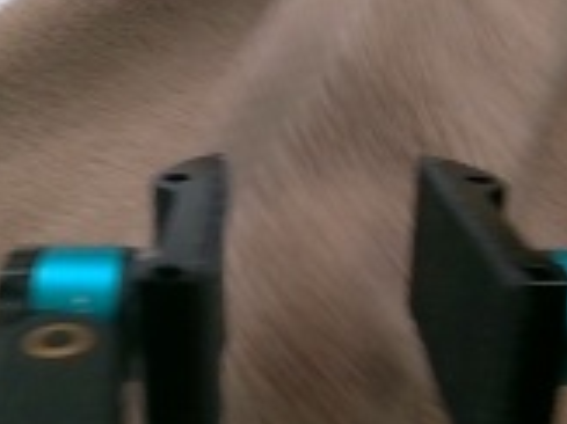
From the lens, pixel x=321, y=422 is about 5.2 in away.
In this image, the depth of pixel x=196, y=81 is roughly 8.1 in.
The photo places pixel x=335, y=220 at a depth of 6.2 in.
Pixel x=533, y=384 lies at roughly 3.1 in from the camera.
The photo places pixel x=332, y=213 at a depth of 6.3 in.
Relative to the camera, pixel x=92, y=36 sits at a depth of 7.9 in.
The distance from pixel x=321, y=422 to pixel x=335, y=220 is 1.7 in.
